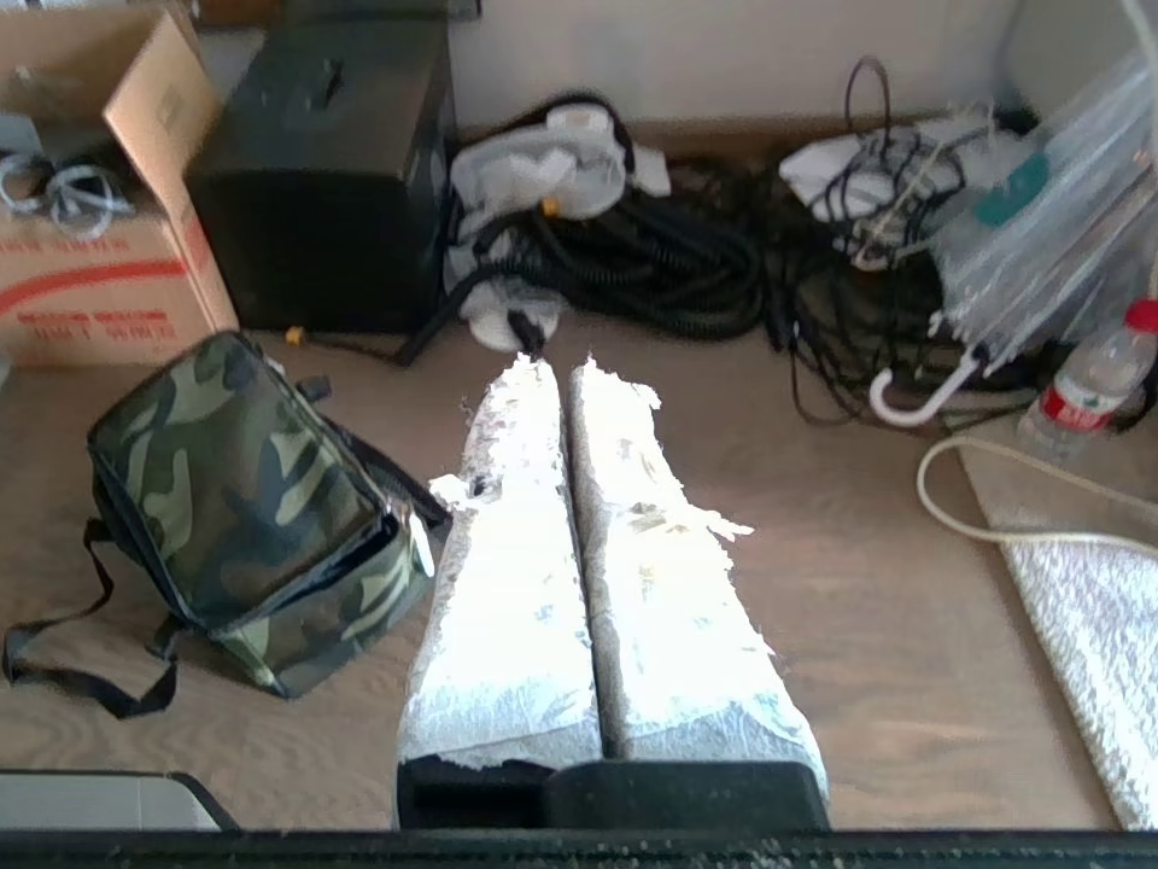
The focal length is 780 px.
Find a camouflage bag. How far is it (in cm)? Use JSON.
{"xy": [268, 517], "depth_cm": 66.8}
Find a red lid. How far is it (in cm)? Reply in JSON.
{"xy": [1147, 318], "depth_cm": 72.1}
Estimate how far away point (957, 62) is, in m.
1.14
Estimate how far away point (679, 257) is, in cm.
102.9
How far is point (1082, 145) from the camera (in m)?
0.69
